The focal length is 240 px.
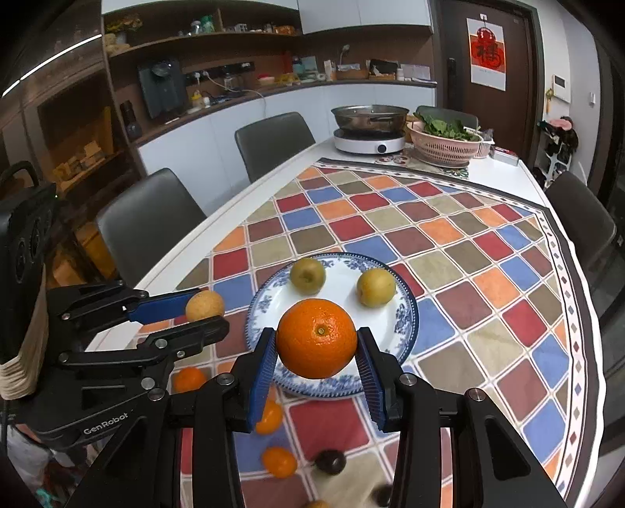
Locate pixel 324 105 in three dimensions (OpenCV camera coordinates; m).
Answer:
(0.070, -1.317, 1.614)

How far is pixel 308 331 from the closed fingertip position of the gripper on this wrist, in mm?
27

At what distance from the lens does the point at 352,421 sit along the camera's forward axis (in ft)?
0.690

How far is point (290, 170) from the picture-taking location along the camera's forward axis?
68.8 centimetres

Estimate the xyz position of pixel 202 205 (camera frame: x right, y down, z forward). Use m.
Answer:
(-0.548, -0.308, 1.050)

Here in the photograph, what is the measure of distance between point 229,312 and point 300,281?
0.118 m

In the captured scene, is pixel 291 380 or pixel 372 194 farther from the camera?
pixel 372 194

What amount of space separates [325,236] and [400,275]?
0.510 feet

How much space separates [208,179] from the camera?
102.9 cm

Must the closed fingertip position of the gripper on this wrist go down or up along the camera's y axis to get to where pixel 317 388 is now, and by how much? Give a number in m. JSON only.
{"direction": "down", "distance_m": 0.088}

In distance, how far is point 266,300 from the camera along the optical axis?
1.080ft

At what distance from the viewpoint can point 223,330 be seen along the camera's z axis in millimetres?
143

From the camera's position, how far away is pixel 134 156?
697 millimetres

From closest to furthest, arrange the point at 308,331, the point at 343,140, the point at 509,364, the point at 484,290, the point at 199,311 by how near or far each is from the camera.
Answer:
the point at 308,331 < the point at 199,311 < the point at 509,364 < the point at 484,290 < the point at 343,140

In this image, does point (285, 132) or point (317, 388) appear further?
point (285, 132)

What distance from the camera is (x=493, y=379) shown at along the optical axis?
0.206m

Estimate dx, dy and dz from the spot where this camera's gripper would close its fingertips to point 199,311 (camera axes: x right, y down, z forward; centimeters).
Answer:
(-7.8, -0.9, 1.5)

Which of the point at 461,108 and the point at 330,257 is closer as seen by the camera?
the point at 330,257

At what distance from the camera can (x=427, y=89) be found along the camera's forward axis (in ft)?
4.107

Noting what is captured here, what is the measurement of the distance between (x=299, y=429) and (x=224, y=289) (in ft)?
0.808

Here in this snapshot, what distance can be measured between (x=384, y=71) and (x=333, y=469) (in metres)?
2.223

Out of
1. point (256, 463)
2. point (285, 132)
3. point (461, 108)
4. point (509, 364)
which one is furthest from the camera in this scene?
point (461, 108)

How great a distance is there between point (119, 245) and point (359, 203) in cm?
79.1

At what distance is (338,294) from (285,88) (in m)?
1.536

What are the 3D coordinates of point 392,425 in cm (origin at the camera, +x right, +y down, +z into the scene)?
(2.5, 5.0, 6.3)

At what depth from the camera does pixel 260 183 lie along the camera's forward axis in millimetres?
651

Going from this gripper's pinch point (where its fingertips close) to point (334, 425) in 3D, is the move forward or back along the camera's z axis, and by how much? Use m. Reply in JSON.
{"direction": "forward", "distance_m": 0.081}
